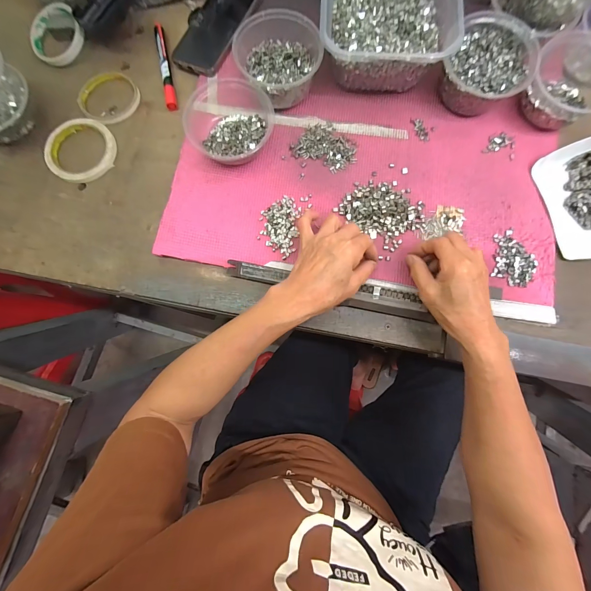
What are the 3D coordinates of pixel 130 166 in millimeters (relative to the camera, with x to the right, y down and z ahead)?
(-241, -188, 418)

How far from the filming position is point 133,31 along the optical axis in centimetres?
45.3

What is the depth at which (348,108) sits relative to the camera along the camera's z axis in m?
0.419

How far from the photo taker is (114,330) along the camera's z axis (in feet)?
3.075

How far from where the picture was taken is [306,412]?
1.721 feet

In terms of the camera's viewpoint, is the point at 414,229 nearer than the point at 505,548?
No

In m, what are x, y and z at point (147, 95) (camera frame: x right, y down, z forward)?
(-0.226, -0.305, 0.436)

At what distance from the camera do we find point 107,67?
17.72 inches

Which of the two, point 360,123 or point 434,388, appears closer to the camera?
point 360,123

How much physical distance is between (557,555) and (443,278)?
0.890 feet

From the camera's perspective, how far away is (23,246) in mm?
401

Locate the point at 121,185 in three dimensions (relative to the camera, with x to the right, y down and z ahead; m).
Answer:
(-0.250, -0.159, 0.412)

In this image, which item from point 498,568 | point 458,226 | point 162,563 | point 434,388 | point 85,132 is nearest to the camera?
point 162,563

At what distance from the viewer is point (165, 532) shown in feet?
0.672

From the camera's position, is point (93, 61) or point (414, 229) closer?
point (414, 229)

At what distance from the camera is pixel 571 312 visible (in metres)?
0.374

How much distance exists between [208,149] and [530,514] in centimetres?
54.1

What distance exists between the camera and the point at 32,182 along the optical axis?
16.30 inches

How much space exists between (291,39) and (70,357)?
1.059m

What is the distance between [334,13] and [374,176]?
226 mm

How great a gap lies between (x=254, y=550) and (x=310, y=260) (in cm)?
25.9

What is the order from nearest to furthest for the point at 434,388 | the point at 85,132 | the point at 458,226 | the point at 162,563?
1. the point at 162,563
2. the point at 458,226
3. the point at 85,132
4. the point at 434,388

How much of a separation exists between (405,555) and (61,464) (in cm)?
48.6
